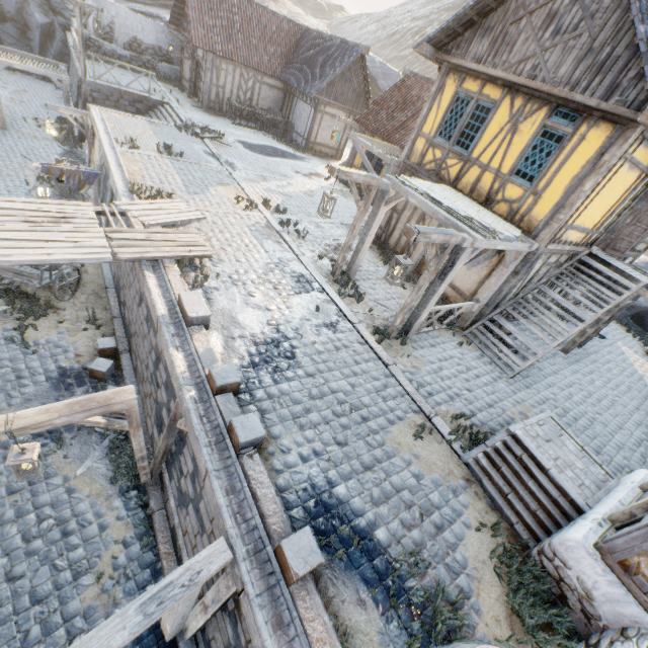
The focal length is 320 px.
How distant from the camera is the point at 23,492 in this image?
20.2 feet

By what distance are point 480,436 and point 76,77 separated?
95.3 ft

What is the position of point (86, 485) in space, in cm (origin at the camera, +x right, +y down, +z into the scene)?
(-482, 328, 657)

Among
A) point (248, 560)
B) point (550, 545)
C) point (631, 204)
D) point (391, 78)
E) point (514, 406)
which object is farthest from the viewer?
point (391, 78)

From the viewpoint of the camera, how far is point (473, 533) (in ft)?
16.6

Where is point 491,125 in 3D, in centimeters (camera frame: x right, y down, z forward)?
(474, -563, 917)

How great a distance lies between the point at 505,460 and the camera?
589 cm

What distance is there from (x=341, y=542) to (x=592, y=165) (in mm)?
9422

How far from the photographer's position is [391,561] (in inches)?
171

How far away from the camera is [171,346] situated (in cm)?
567

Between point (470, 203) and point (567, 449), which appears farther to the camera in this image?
point (470, 203)

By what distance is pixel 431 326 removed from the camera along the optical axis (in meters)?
9.53

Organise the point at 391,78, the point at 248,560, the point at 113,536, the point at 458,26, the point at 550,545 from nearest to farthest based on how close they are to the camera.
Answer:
the point at 248,560
the point at 550,545
the point at 113,536
the point at 458,26
the point at 391,78

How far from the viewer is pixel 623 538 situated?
4.15 metres

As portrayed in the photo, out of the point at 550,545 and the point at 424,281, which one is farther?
the point at 424,281

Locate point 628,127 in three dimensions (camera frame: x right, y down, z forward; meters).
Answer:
(6.57, -4.25, 7.00)

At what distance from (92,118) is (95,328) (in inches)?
380

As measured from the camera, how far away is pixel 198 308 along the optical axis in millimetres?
6152

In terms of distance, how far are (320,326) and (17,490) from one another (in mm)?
6695

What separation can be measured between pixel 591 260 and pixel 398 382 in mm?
8155

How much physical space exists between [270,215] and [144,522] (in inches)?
371

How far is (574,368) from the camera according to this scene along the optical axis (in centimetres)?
1072

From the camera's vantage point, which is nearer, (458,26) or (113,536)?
(113,536)
